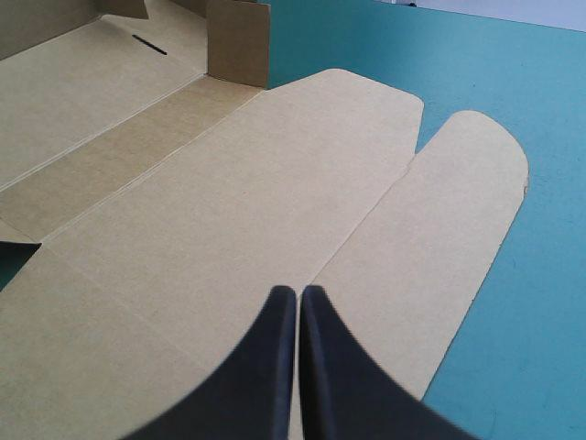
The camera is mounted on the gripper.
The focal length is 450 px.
Operator: What depth would a depth sensor at the camera report for the surface at (435, 233), in cm? No need to be exact. Say it as you would aloud.
Robot: thirty-six centimetres
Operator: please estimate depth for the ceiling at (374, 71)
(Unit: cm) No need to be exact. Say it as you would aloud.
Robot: not in this picture
Operator: Find the distance between the lid panel at (229, 211) and the camera. (Unit: cm) No need to be exact. Say it as you would aloud.
Robot: thirty-seven centimetres
